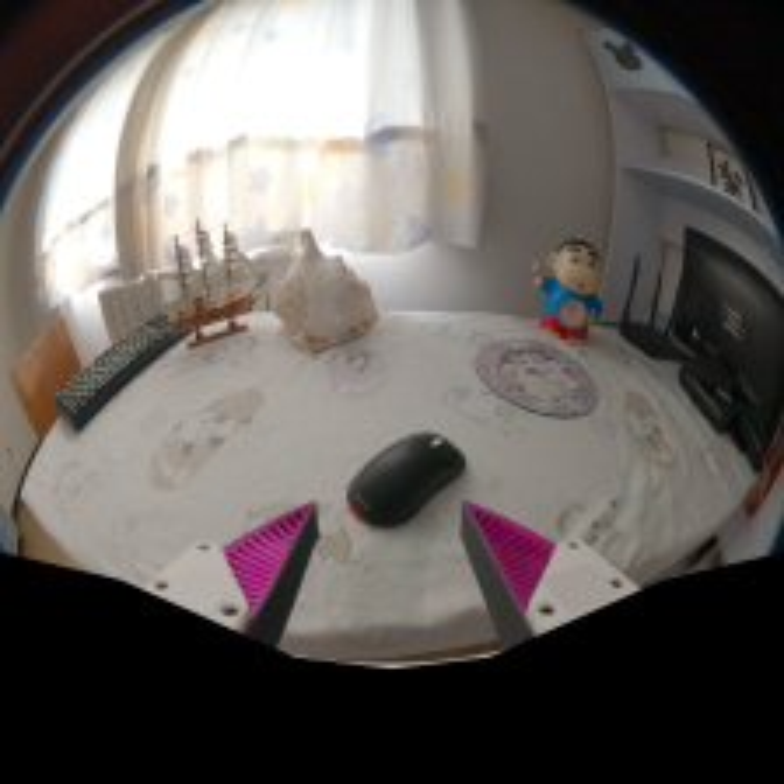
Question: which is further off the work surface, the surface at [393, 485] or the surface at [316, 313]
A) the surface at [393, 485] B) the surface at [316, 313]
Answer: B)

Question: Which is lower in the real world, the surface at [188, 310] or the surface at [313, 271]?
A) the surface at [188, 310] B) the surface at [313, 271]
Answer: A)

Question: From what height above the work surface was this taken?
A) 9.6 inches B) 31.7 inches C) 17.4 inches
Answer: A)

